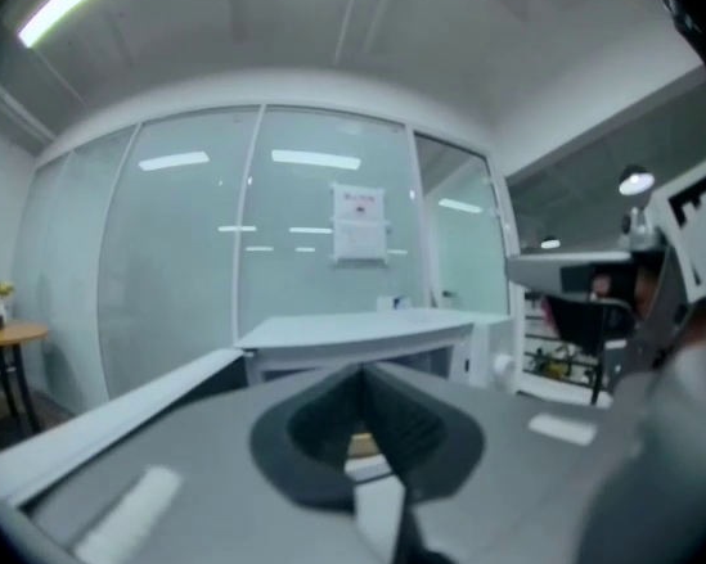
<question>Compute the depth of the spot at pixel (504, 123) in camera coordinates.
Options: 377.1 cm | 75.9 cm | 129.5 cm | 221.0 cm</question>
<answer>129.5 cm</answer>
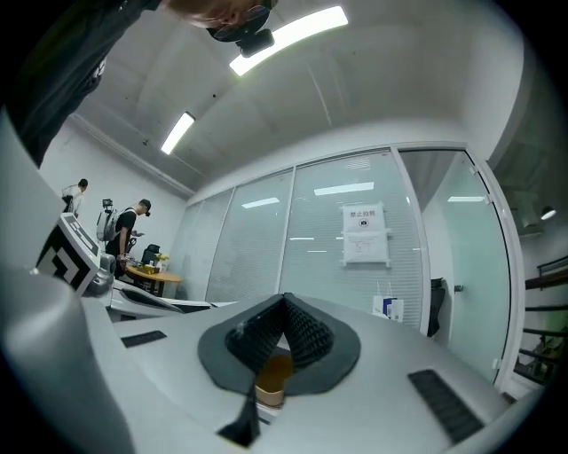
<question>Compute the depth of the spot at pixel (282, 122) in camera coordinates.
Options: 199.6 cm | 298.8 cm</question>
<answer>199.6 cm</answer>
